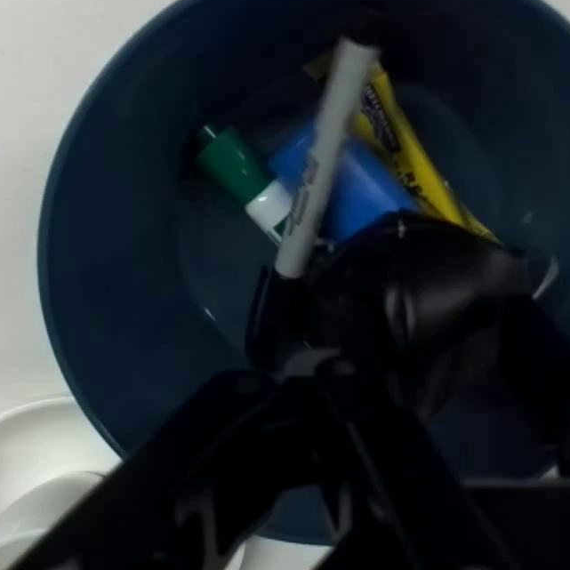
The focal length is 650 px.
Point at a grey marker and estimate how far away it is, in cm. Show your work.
Pixel: (323, 161)
Edges: (282, 277), (360, 44)
Apparent size = √((360 - 282)² + (277 - 44)²) = 246 px
Real size ≈ 7.5 cm
Depth = focal length × real size / apparent size = 650 × 7.5 / 246 = 19.8 cm
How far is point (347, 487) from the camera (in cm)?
10.3
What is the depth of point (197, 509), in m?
0.095
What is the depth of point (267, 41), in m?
0.191
